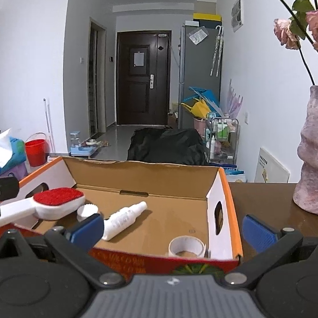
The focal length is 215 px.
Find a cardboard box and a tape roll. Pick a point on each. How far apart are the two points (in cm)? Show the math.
Cardboard box: pixel (145, 265), depth ≈ 18.5 cm
Tape roll: pixel (187, 247), depth ≈ 26.4 cm
Gap in the image plane ≈ 4.6 cm
Depth gap = 26.4 - 18.5 = 7.9 cm
Straight-line distance = √(gap in the image plane² + depth gap²) = √(4.6² + 7.9²) = 9.1 cm
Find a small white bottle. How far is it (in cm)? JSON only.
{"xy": [123, 219], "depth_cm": 30.1}
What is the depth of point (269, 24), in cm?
106.1
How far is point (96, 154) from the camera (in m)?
2.858
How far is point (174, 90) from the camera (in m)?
4.399
